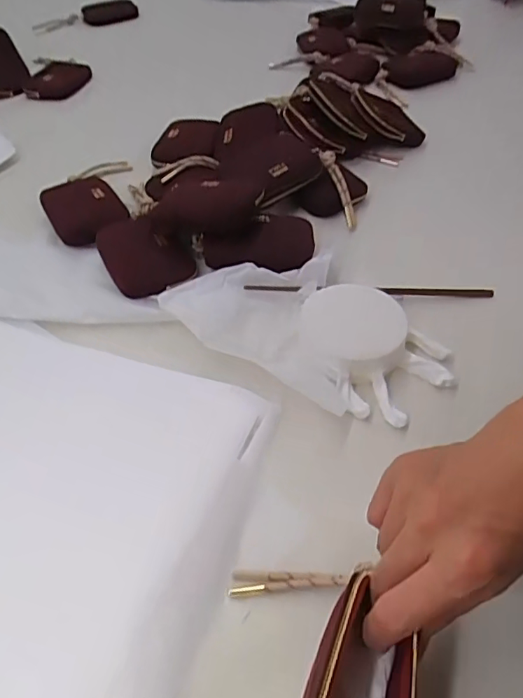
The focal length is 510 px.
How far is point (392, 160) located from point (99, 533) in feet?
1.889

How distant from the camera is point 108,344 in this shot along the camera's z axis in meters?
0.478

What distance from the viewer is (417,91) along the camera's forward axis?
2.661 feet

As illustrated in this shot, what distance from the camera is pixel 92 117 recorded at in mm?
929

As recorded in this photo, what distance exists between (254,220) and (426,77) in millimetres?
551

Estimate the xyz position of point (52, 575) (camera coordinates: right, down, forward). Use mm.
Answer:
(-156, 170, 384)

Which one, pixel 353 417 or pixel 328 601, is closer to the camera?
pixel 328 601

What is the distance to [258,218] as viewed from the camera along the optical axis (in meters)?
0.549

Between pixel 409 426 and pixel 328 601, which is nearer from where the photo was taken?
pixel 328 601

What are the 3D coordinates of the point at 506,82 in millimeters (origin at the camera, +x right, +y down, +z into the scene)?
(410, -446, 860)

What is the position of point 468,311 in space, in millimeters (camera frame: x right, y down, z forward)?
(203, -37, 504)

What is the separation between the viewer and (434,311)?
19.89 inches

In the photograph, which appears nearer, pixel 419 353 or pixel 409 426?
pixel 409 426

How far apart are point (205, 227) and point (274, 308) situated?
12.7 cm

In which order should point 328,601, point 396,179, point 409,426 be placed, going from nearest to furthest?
point 328,601 < point 409,426 < point 396,179

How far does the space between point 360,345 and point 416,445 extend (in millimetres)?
92

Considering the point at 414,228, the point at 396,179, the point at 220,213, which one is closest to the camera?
the point at 220,213

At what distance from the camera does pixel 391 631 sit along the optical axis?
0.246m

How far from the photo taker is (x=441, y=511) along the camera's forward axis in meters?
0.244

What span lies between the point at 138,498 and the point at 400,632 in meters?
0.236

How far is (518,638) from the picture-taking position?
32.5cm

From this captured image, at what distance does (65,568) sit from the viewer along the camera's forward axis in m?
0.388

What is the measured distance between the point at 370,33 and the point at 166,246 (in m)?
0.694
